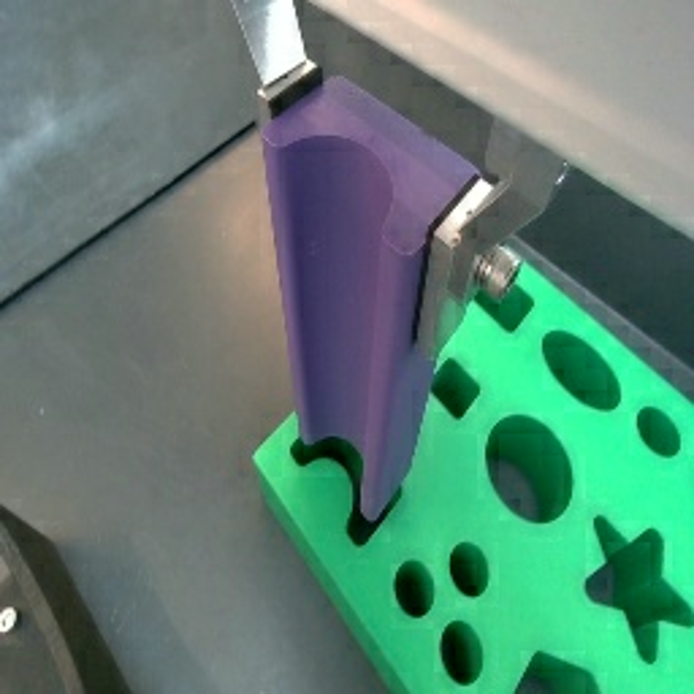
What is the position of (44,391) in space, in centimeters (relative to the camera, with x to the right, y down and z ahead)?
(-22.7, 2.6, 32.3)

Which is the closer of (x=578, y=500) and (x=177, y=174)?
(x=578, y=500)

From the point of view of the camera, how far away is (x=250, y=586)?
26.7cm

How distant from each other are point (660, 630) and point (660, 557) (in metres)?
0.032

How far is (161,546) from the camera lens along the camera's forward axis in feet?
0.906

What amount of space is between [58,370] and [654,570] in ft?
1.375

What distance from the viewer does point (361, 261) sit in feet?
0.469

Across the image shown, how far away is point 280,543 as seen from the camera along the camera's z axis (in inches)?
10.98

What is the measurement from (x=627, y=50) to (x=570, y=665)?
0.226 meters

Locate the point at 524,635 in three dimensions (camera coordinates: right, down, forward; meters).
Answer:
(0.094, 0.110, 0.213)

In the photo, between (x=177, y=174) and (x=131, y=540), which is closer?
(x=131, y=540)

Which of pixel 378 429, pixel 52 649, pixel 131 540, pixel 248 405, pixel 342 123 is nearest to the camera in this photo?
pixel 342 123

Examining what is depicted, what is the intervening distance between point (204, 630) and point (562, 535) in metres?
0.214

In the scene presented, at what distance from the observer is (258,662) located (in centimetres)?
24.9

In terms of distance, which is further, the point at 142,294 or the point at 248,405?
the point at 142,294

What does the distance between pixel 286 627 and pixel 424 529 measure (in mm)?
98

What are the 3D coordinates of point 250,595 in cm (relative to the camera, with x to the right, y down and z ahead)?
(-5.6, 11.7, 26.5)

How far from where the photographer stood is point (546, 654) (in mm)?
212

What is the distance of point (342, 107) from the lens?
0.421 feet

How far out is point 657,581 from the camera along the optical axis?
23.2 cm

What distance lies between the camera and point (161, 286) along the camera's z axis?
1.216 feet

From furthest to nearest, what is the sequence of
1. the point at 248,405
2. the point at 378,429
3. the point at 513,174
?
1. the point at 248,405
2. the point at 378,429
3. the point at 513,174
